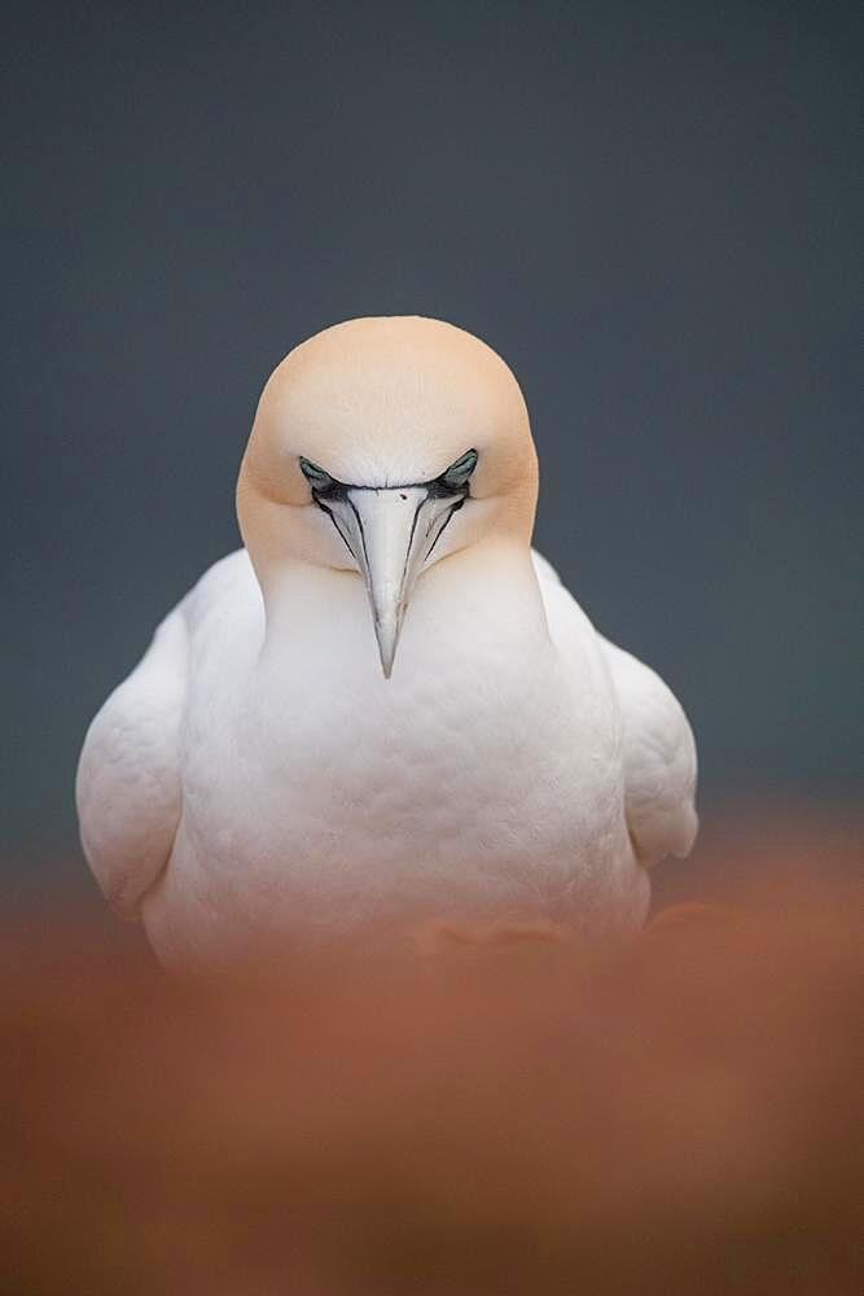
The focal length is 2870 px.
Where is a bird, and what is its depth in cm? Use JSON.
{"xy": [381, 690], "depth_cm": 89.7}
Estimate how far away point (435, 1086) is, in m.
0.57
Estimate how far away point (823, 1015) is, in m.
0.57
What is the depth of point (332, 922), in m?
0.92
